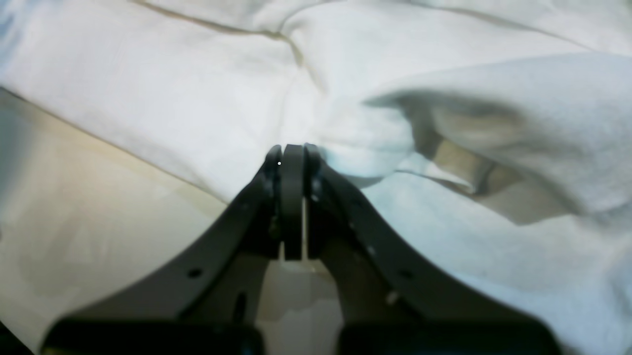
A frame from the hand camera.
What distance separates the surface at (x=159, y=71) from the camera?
6.1 in from the camera.

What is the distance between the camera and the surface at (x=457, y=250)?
It's 4.9 in away.

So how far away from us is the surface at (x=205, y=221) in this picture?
It's 6.0 in away.

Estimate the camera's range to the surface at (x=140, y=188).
Depth: 6.1 in.

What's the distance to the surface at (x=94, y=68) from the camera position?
Close to 6.2 in.

